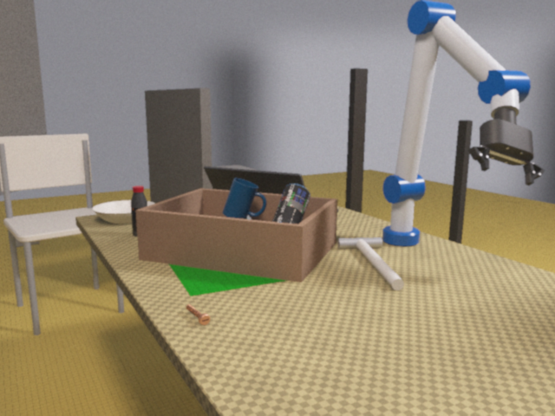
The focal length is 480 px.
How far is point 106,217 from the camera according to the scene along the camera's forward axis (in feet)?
4.676

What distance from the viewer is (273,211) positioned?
1.302 metres

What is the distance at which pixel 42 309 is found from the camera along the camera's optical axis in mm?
2419

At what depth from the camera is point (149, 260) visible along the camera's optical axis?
3.685ft

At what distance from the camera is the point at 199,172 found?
2.243 m

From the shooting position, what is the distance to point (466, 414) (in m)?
0.579

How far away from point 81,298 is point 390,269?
2036 mm

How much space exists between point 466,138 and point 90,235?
1.802 metres

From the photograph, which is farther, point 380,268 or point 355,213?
point 355,213

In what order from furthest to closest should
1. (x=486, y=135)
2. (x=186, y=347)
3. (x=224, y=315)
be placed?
(x=486, y=135) > (x=224, y=315) > (x=186, y=347)

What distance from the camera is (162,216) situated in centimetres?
108.5

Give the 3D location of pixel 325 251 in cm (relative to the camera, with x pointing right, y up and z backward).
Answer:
(11.7, -10.6, -117.0)

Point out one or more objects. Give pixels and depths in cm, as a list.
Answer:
- mug [242,200]: 121.2 cm
- hammer [373,257]: 108.6 cm
- bowl [115,209]: 155.3 cm
- can [292,204]: 112.1 cm

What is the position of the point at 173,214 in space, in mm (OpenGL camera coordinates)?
(-230, -15, -1074)

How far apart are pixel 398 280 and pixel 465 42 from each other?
55.3cm

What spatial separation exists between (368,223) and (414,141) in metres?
0.369

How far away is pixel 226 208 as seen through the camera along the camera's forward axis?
4.027ft

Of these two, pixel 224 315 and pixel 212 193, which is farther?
pixel 212 193
